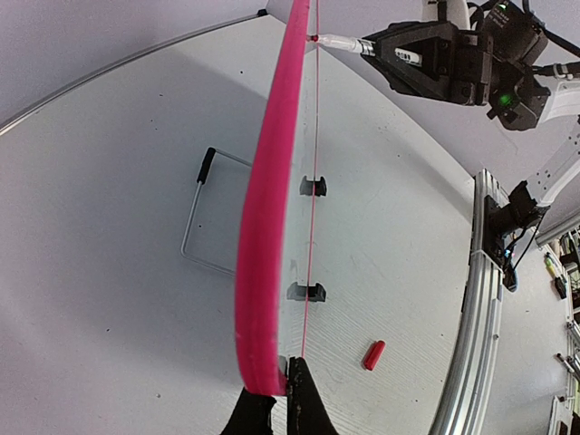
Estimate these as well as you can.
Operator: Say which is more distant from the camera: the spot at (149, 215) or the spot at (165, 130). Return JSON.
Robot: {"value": "spot at (165, 130)"}
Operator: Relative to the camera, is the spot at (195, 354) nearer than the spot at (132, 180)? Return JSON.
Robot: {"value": true}
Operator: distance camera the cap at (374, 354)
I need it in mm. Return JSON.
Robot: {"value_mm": 345}
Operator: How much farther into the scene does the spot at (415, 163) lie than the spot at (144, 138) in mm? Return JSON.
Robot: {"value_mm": 235}
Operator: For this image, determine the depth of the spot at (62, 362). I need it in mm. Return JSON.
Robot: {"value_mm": 216}
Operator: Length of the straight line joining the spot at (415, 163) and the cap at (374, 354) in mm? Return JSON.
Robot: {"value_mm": 422}
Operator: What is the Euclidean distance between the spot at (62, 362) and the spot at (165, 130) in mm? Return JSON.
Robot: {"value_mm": 315}
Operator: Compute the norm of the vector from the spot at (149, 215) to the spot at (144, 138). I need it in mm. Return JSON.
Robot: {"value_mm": 117}
